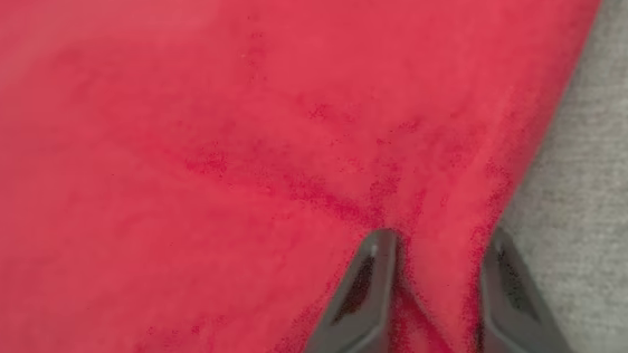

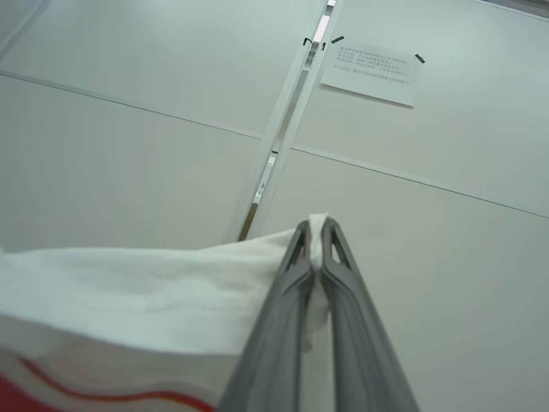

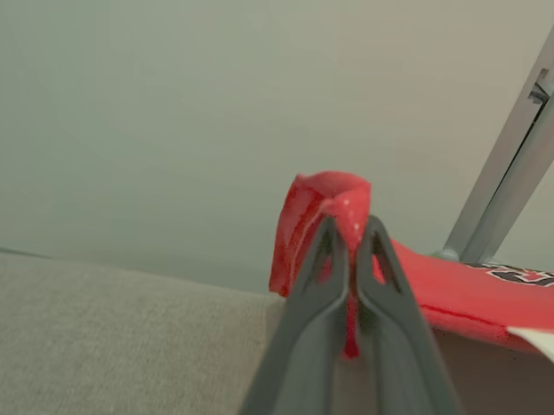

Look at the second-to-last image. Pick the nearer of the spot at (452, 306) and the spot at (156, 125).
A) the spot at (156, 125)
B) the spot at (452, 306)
B)
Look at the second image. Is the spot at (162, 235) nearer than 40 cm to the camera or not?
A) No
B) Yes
A)
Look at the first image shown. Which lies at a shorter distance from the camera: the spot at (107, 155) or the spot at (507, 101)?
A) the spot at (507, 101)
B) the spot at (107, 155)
A)
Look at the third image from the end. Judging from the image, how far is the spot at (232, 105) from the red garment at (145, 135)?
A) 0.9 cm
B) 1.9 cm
B)
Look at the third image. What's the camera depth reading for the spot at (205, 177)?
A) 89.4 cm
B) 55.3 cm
B)
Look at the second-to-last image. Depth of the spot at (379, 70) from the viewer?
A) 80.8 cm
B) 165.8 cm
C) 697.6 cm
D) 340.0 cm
A)
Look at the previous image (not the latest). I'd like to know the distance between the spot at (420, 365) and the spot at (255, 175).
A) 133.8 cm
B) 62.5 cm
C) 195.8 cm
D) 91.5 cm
B)
